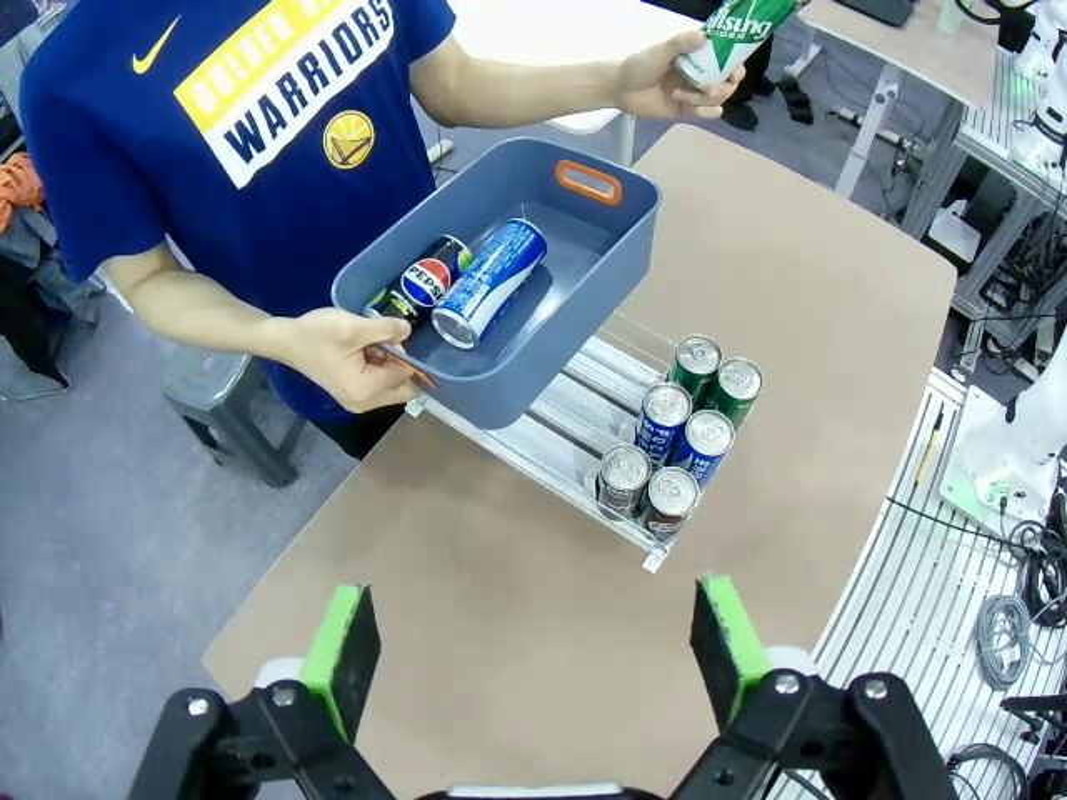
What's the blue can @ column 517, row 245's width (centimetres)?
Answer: I'd put it at 4.4 cm.
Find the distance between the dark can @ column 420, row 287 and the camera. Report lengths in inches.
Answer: Somewhere near 21.2 in.
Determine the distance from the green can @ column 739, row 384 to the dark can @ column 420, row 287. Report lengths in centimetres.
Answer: ~34.5 cm
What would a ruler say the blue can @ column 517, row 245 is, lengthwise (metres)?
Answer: close to 0.138 m
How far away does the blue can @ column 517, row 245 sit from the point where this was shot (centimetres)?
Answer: Roughly 55.3 cm.
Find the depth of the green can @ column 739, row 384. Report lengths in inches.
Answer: The green can @ column 739, row 384 sits about 24.5 in away.
